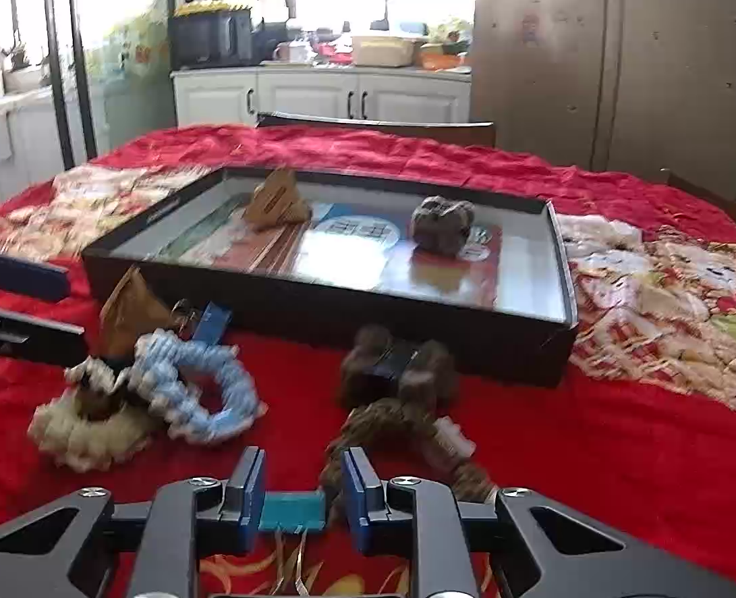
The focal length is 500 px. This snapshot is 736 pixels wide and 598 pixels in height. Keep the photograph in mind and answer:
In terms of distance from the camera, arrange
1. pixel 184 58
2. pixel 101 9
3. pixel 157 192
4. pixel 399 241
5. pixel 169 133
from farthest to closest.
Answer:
pixel 184 58 → pixel 101 9 → pixel 169 133 → pixel 157 192 → pixel 399 241

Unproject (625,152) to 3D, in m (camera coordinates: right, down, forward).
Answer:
(0.794, -0.451, 1.347)

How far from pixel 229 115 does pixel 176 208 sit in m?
1.889

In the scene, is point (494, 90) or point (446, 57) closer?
point (494, 90)

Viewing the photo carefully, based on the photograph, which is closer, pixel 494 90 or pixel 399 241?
pixel 399 241

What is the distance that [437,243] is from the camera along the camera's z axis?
0.387 meters

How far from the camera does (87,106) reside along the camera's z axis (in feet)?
5.738

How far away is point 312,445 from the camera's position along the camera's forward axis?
22.5 centimetres

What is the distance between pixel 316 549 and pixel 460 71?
1.922m

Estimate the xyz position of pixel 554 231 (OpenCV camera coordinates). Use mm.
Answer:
(146, -53, 372)

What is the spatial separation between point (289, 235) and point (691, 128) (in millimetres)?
1421

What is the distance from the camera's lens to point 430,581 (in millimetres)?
60

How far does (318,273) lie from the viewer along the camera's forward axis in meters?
0.362

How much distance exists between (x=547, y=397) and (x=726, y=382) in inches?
5.82

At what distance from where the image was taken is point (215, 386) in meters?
0.245

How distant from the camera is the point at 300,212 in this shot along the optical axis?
436 millimetres

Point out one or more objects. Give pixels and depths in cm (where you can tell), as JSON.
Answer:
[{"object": "teal clip", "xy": [292, 513], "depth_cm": 18.3}, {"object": "brown braided band", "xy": [397, 425]}, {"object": "light blue scrunchie", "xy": [201, 385]}, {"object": "blue clip", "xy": [211, 320], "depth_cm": 29.2}, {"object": "black tray", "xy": [329, 317], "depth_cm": 28.2}]

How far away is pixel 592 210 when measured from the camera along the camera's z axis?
1.739ft
